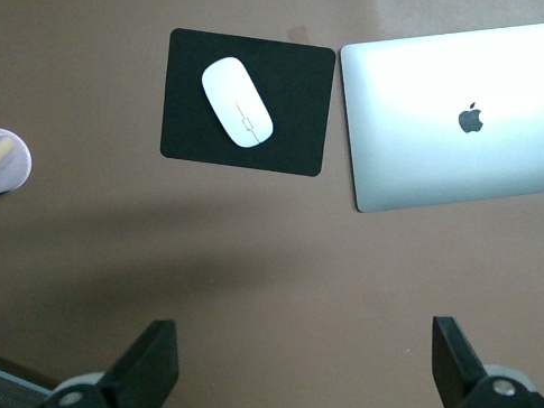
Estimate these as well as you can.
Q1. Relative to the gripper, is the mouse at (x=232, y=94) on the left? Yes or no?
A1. Yes.

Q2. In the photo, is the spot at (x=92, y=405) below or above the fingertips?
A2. In the photo, the spot at (x=92, y=405) is below the fingertips.

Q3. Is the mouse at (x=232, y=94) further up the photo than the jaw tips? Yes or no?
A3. Yes.

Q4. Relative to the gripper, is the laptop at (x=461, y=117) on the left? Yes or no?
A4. No.

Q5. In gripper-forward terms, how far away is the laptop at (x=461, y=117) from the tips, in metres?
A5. Roughly 0.389 m ahead of the tips.

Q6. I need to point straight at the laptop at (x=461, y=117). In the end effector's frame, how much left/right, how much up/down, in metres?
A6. Shift 0.169 m to the right and 0.087 m up.

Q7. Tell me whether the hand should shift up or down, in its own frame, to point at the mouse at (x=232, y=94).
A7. For pointing at the mouse at (x=232, y=94), the required vertical shift in the gripper frame is up.

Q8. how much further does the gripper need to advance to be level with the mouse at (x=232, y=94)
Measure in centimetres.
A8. Roughly 36.9 cm.

